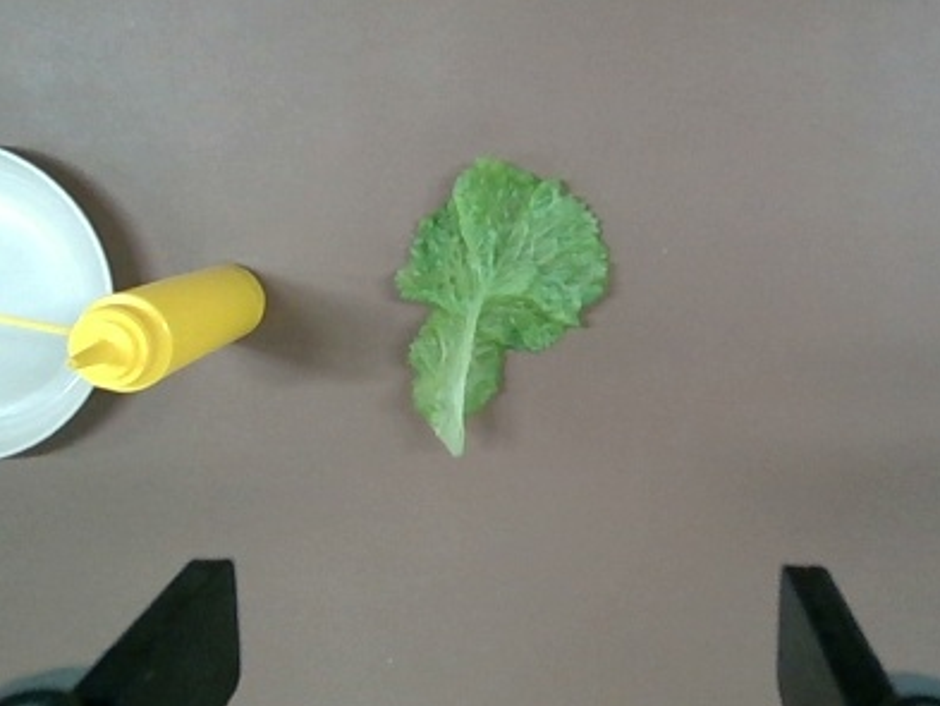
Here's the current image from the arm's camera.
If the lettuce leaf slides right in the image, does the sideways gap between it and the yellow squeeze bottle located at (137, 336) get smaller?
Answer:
no
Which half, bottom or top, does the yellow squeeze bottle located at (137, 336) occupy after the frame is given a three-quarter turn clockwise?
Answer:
bottom
